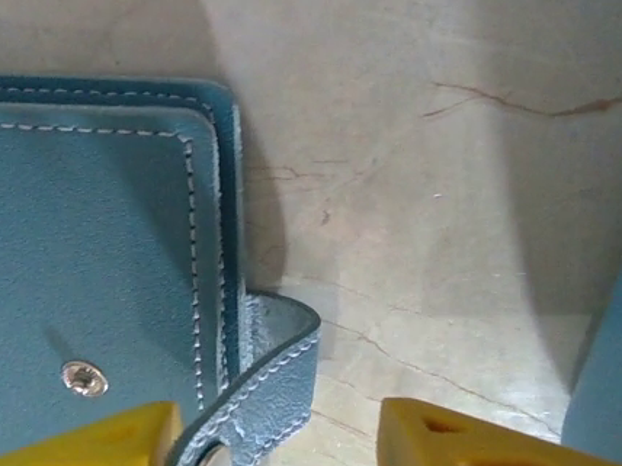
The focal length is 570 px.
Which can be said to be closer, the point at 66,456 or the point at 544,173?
the point at 66,456

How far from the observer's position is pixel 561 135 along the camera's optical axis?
90 mm

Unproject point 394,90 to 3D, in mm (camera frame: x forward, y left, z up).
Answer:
(88, -13, 22)

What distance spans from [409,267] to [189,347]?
0.135 feet

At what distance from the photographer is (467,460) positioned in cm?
7.2

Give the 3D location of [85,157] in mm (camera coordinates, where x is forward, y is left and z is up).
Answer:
(82, 33, 11)

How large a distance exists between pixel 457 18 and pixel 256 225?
4.7cm

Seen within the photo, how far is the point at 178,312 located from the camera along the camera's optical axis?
9.5 cm

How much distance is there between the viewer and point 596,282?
0.102m

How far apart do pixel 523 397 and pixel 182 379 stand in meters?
0.067

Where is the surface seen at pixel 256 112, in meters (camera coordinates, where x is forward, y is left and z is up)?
(0.092, 0.009, 0.020)

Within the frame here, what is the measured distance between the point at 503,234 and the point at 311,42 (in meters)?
0.045

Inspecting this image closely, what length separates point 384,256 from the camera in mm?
104

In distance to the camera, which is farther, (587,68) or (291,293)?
(291,293)

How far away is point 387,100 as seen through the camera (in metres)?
0.089

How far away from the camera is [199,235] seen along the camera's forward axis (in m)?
0.087

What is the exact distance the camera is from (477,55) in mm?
85

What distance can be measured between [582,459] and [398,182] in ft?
0.154

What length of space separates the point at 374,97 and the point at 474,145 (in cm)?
1.8

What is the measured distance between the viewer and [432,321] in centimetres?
11.0
